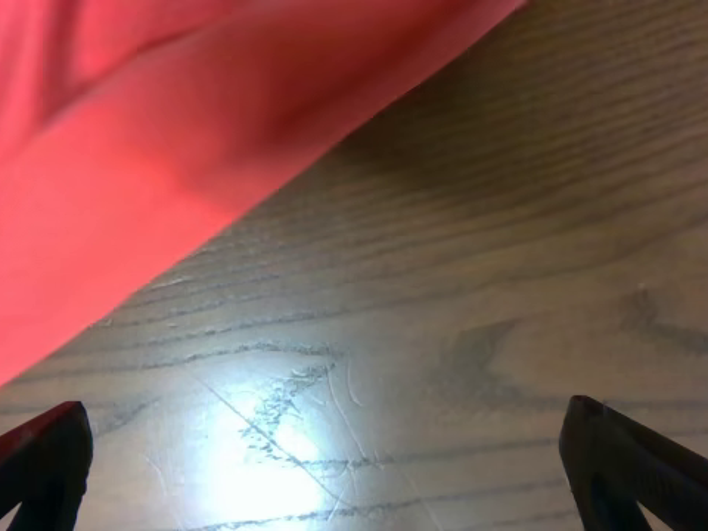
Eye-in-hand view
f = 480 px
Input: What's the z-distance of the spot at pixel [478, 261] from the camera? (in inches) Answer in a sentence.
Output: The distance from the camera to the spot at pixel [478, 261] comes out to 7.9 inches.
Input: At what distance from the camera does the spot at pixel [96, 27] appear? (in inches) Answer in a sentence.
Output: The distance from the camera to the spot at pixel [96, 27] comes out to 7.0 inches.
Input: How far into the scene is the spot at pixel [606, 322], counting from the camera? (in inches) Answer in a sentence.
Output: The camera sees the spot at pixel [606, 322] at a depth of 8.2 inches.
Input: Would you say the spot at pixel [468, 180] lies more than 10 inches from where the camera is? True or false?
Output: False
Input: What's the camera depth reading for the spot at pixel [286, 508]? (in inches) Answer in a sentence.
Output: In this image, the depth of the spot at pixel [286, 508] is roughly 8.3 inches.
Input: distance the spot at pixel [468, 180] and the spot at pixel [286, 508]
(in inches) Answer in a sentence.
Output: Measured in 3D, the distance from the spot at pixel [468, 180] to the spot at pixel [286, 508] is 6.4 inches.
Input: Give the depth of the spot at pixel [663, 185] relative to the camera. (in inches) Answer in a sentence.
Output: Measured from the camera, the spot at pixel [663, 185] is 7.9 inches away.
Input: Estimate how far from the lens the spot at pixel [320, 484] is. (in inches) Tell me briefly.
Output: The depth of the spot at pixel [320, 484] is 8.2 inches.
